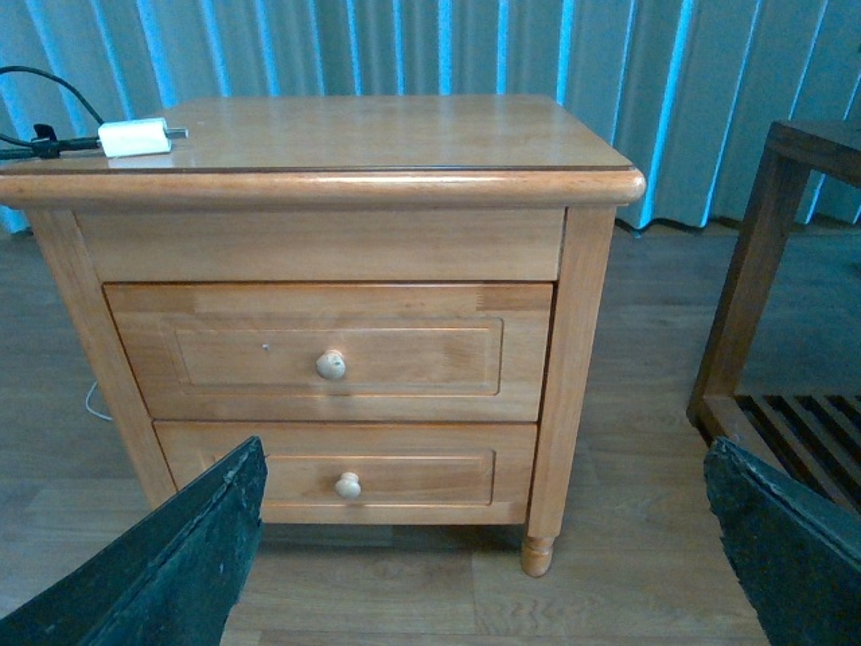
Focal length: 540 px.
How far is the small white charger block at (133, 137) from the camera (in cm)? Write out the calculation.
Physical span ≈ 2.5 cm
Edge pixels: (132, 120), (135, 153)
Span in pixels = sqrt((135 - 132)^2 + (153 - 120)^2) = 33 px
Depth = focal length * physical span / span in pixels = 540 * 2.5 / 33 = 40.9 cm
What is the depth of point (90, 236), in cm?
41.0
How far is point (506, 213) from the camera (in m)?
0.396
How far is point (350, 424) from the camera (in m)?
0.512
